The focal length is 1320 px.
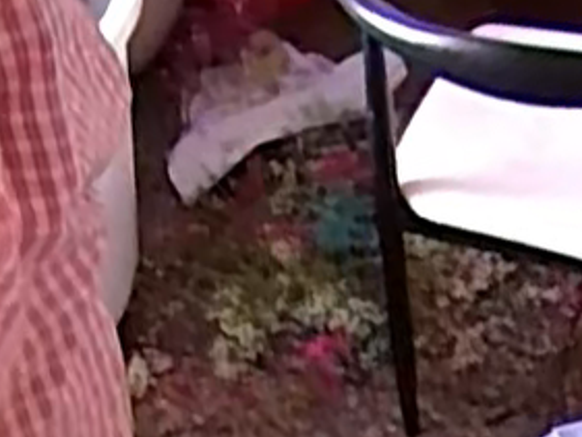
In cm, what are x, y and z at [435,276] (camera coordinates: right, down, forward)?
(21.6, 8.6, 197.9)

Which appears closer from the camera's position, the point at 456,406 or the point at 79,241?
the point at 79,241

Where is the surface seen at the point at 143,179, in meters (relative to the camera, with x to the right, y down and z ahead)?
(-0.257, -0.069, 2.314)

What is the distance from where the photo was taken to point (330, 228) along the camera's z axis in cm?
208.1

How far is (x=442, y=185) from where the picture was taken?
1552 millimetres

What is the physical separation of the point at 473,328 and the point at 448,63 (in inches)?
28.67

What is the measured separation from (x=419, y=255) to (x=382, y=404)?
0.726 feet

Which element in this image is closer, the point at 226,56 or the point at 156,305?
the point at 156,305

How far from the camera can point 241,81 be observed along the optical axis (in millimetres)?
2549

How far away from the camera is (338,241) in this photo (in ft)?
6.81

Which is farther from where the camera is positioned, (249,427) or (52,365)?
(249,427)

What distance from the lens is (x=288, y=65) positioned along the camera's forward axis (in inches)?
98.85

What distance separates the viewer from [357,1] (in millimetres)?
1383

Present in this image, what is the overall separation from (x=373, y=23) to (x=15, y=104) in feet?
2.35

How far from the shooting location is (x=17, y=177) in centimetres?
72.1

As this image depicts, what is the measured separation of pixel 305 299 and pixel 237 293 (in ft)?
0.42

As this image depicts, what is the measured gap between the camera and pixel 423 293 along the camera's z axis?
196.9cm

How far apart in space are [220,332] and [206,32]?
80.4 cm

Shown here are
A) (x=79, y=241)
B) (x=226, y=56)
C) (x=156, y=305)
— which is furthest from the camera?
(x=226, y=56)

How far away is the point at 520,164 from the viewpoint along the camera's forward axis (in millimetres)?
1516

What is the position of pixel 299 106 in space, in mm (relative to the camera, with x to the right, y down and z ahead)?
(14, -192, 2265)

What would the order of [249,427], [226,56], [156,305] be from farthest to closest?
1. [226,56]
2. [156,305]
3. [249,427]

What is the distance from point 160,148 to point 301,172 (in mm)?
309
